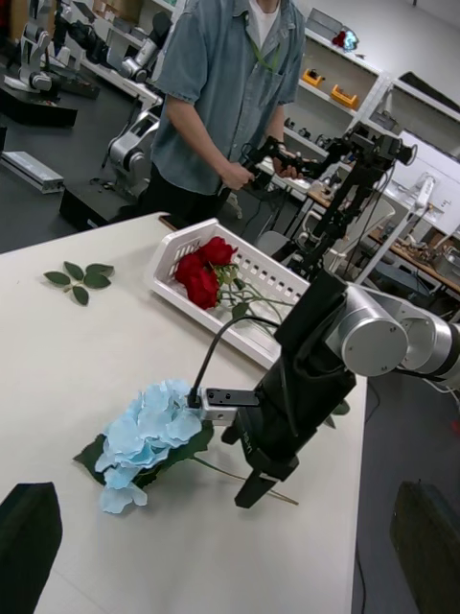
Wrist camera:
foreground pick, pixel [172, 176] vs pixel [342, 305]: Pixel [342, 305]
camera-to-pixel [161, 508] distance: 0.4 m
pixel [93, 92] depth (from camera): 4.9 m
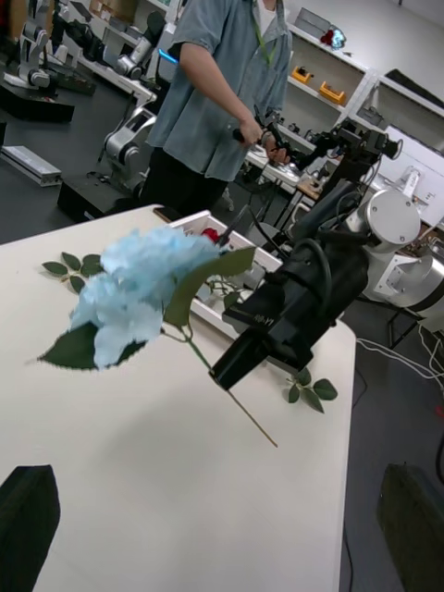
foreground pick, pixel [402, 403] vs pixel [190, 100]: Pixel [190, 100]
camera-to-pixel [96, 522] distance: 0.4 m
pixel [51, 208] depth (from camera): 2.3 m
